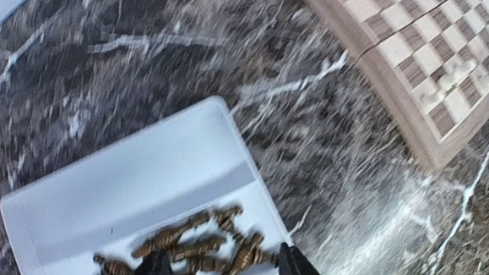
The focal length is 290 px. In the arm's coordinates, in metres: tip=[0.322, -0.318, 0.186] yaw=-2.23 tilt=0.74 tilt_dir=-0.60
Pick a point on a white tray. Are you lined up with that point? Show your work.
White tray: at (189, 163)
Going straight down, the gripper lands at: (233, 225)
Gap right in the picture ≈ -0.040 m
Gap up in the picture ≈ 0.058 m
Picture right, in the arm's axes = (cos(yaw), sin(yaw)) = (cos(-2.23), sin(-2.23)) = (-0.612, -0.790)
Picture up, in the arm's axes = (-sin(yaw), cos(yaw)) = (0.790, -0.612)
Move = gap right * picture right + gap up * picture up = -0.040 * (-0.612, -0.790) + 0.058 * (0.790, -0.612) = (0.070, -0.004) m
Goal = tip + move = (0.322, -0.318) + (0.070, -0.004) = (0.392, -0.322) m
Length of the move = sqrt(0.070^2 + (-0.004)^2) = 0.070 m
Lined up (within 0.02 m)? 0.070 >= 0.02, so no
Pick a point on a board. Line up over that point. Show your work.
Board: at (402, 0)
Going straight down, the gripper lands at: (233, 225)
Gap right in the picture ≈ 0.209 m
Gap up in the picture ≈ 0.225 m
Picture right, in the arm's axes = (cos(yaw), sin(yaw)) = (cos(-2.23), sin(-2.23)) = (-0.612, -0.790)
Picture up, in the arm's axes = (-sin(yaw), cos(yaw)) = (0.790, -0.612)
Move = gap right * picture right + gap up * picture up = 0.209 * (-0.612, -0.790) + 0.225 * (0.790, -0.612) = (0.050, -0.303) m
Goal = tip + move = (0.322, -0.318) + (0.050, -0.303) = (0.372, -0.621) m
Length of the move = sqrt(0.050^2 + (-0.303)^2) = 0.307 m
Lined up before moving (within 0.02 m)? 0.307 >= 0.02, so no
